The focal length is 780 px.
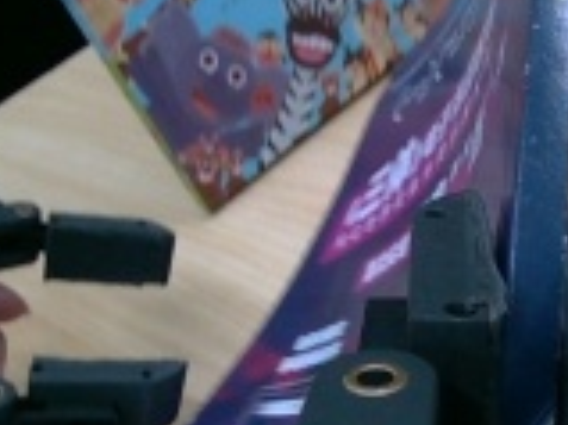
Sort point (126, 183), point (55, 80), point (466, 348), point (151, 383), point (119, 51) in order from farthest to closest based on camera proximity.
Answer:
point (55, 80) > point (126, 183) > point (119, 51) > point (151, 383) > point (466, 348)

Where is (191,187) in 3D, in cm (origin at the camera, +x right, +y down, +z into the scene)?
(-4.1, -1.1, 37.6)

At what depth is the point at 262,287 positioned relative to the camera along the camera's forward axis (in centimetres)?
33.0

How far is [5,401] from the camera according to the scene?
0.202 metres

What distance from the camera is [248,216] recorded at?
37.2cm

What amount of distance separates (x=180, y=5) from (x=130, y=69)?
36 mm

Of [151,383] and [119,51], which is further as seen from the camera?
[119,51]

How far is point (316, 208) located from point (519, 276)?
28.0cm

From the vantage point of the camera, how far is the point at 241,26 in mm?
370

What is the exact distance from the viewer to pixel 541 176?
0.081 metres

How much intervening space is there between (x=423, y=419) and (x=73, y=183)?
40.8cm

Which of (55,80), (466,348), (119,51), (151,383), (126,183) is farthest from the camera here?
(55,80)

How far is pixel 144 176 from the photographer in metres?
0.433

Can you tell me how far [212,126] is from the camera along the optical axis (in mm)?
371

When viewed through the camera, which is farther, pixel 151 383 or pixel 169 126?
pixel 169 126

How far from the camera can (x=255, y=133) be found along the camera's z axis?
1.260 feet

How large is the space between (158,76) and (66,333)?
0.117 metres

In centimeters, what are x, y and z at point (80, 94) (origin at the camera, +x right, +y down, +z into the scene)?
(-12.7, -7.5, 53.8)

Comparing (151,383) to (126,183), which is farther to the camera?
(126,183)

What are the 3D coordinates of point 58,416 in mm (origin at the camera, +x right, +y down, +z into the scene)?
(-56, 53, 214)

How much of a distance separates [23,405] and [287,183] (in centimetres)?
19.2

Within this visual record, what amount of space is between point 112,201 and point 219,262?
9.6cm

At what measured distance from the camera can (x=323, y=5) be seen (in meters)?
0.392
